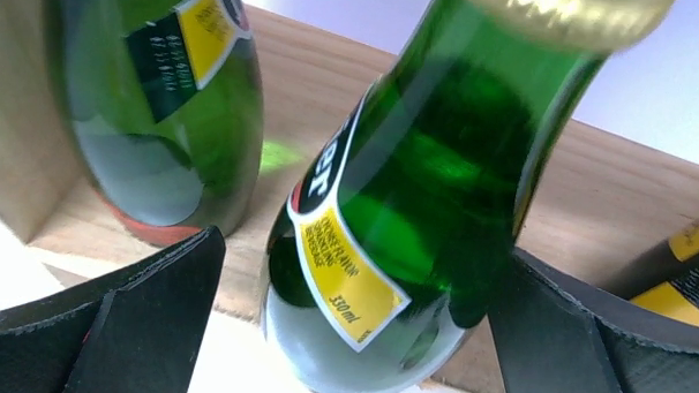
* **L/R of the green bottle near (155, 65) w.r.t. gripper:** left
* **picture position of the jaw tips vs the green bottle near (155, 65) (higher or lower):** lower
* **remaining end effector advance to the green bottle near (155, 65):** 0.7 inches
